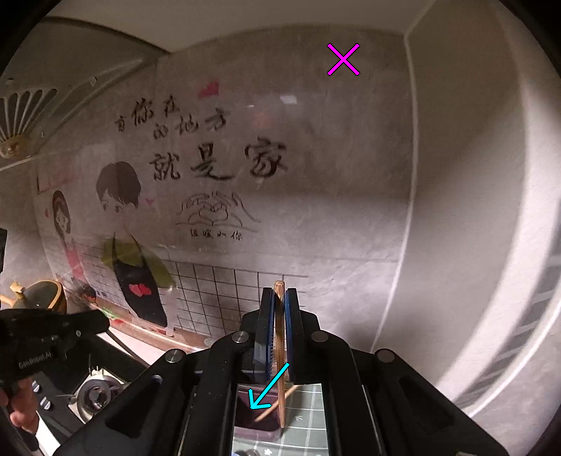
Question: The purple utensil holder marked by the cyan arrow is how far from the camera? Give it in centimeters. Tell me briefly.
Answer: 34.1 cm, roughly.

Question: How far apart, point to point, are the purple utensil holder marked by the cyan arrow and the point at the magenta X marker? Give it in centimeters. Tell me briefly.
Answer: About 61.5 cm apart.

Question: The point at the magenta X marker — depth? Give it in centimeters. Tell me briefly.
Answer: Maybe 20.3 cm.

